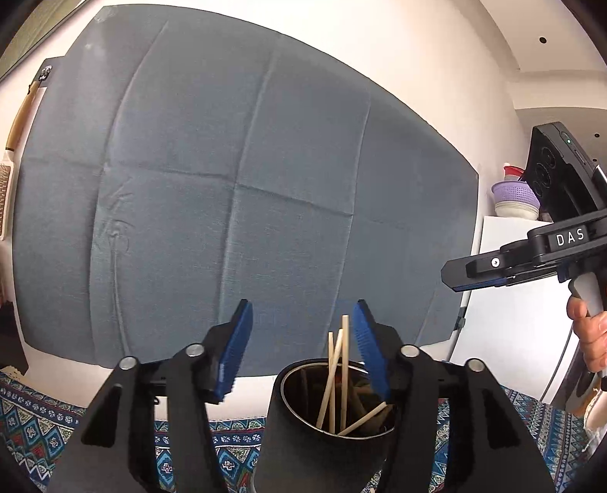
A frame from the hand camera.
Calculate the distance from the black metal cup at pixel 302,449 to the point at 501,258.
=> Roughly 0.171 meters.
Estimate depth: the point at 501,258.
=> Roughly 0.110 meters.
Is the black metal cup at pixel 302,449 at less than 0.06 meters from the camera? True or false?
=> False.
